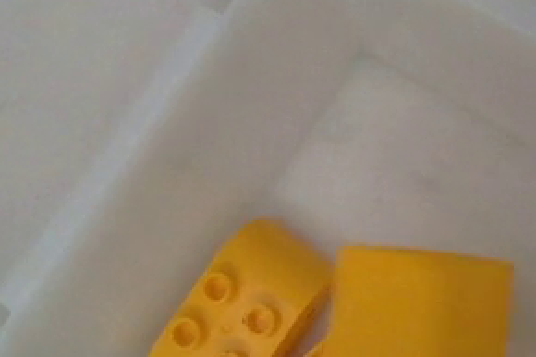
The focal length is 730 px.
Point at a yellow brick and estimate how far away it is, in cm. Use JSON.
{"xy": [244, 315], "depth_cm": 20.2}
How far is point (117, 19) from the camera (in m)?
0.261
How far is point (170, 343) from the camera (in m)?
0.206
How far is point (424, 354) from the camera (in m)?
0.171
